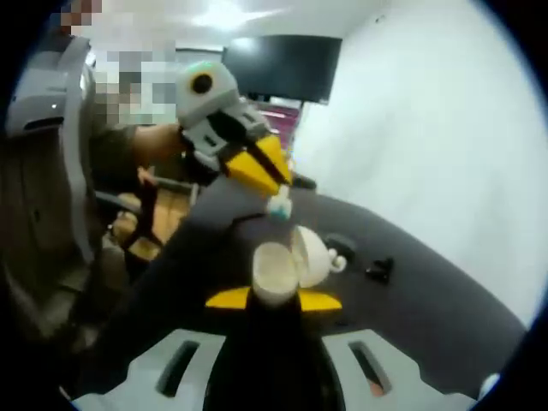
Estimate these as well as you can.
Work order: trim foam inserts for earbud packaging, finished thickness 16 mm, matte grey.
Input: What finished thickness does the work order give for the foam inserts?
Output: The finished thickness is 16 mm.
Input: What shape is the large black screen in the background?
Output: A rectangle
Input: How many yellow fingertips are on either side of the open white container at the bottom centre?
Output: Two fingertips
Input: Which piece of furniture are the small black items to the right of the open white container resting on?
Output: Table
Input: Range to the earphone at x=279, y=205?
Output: About 138 mm
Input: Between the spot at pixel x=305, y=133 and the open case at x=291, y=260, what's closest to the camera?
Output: The open case at x=291, y=260
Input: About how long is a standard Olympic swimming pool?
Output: A standard Olympic swimming pool is 50 metres long.
